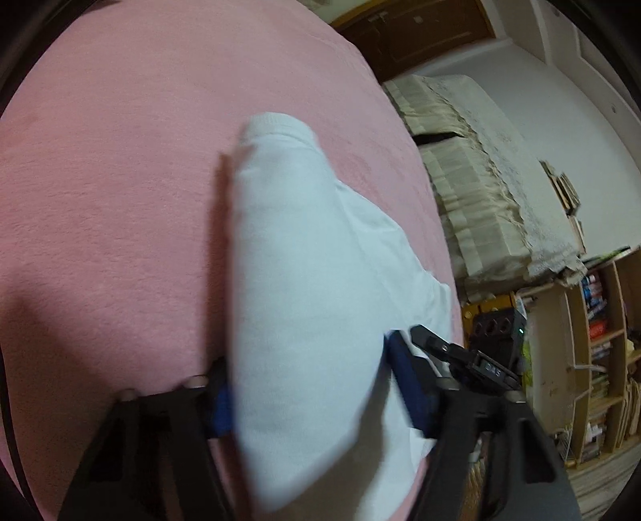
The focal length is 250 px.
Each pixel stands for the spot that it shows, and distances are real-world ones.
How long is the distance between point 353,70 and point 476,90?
1.447 metres

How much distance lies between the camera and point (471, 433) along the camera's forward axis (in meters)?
0.048

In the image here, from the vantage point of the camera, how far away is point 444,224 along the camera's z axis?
1.002 meters

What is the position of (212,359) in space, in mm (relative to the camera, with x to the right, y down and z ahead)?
(-44, 36, 91)

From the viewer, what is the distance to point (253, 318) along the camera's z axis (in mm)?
85

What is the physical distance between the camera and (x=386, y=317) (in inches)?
4.79

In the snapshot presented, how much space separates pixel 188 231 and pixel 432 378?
0.117 meters

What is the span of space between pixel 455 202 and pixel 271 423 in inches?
45.89

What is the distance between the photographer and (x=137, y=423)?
4.9cm

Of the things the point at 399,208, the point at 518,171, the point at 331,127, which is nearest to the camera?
the point at 331,127

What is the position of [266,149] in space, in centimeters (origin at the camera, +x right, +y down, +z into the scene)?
(-2.5, -5.9, 10.7)

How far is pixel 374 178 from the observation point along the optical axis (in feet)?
0.943

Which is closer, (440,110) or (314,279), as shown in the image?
(314,279)

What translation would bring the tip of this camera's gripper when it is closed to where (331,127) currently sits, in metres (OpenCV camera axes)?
(0.013, -0.197, 0.113)

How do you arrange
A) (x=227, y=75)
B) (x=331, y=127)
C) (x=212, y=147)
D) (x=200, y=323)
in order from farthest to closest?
(x=331, y=127) → (x=227, y=75) → (x=212, y=147) → (x=200, y=323)

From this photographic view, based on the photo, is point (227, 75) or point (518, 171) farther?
point (518, 171)

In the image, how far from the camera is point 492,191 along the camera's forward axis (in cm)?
90.5

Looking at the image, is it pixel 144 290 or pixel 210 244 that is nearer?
pixel 144 290

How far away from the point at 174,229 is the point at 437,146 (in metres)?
1.362

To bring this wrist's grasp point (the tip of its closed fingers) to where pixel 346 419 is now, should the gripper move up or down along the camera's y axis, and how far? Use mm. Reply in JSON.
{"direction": "down", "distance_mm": 24}

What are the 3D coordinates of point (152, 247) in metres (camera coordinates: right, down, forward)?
(-0.068, -0.010, 0.083)

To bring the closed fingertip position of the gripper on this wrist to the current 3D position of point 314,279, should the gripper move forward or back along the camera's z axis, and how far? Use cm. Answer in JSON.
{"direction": "back", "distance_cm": 3.6}

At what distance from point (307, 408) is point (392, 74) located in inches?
120.99

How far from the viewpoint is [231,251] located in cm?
9.9

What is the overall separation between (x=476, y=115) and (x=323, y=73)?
55.27 inches

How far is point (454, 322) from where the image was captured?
0.426 meters

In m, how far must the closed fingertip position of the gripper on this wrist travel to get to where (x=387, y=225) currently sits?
0.133
